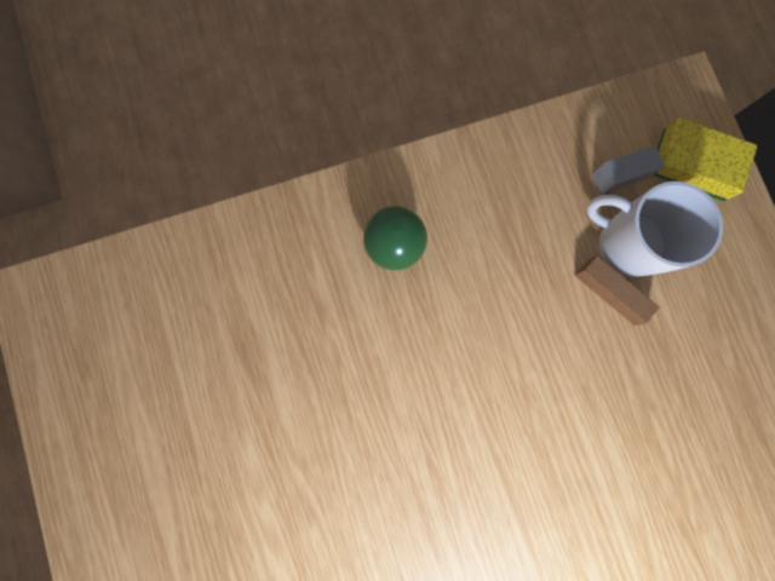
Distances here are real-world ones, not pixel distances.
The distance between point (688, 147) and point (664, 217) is 8.2 cm.
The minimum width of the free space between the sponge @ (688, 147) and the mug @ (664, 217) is 4.9 cm.
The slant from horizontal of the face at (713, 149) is 0°.
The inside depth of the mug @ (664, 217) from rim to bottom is 8.2 cm.
